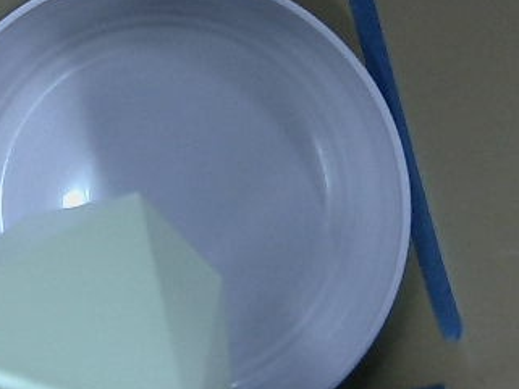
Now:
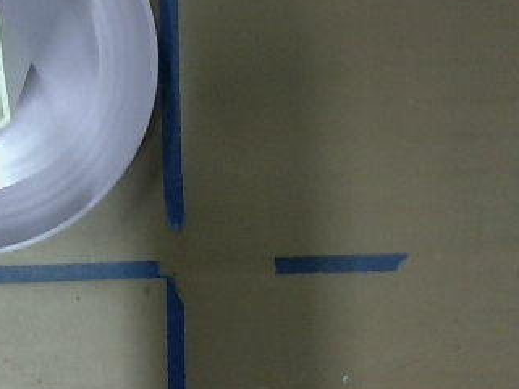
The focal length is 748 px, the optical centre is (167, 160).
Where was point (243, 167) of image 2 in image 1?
out of view
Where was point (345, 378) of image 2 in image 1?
out of view
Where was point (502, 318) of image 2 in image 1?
out of view
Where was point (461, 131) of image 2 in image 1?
out of view
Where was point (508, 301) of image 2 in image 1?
out of view
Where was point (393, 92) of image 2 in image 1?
out of view
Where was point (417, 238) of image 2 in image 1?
out of view
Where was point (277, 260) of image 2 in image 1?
out of view
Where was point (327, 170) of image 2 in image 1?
out of view
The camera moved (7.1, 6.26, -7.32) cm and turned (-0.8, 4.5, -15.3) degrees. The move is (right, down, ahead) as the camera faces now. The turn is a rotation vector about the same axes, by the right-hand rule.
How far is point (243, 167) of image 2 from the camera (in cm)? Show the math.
In image 1: out of view, so can't triangulate
Estimated depth ~ 40.7 cm
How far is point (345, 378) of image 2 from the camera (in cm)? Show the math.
In image 1: out of view, so can't triangulate
Estimated depth ~ 42.9 cm
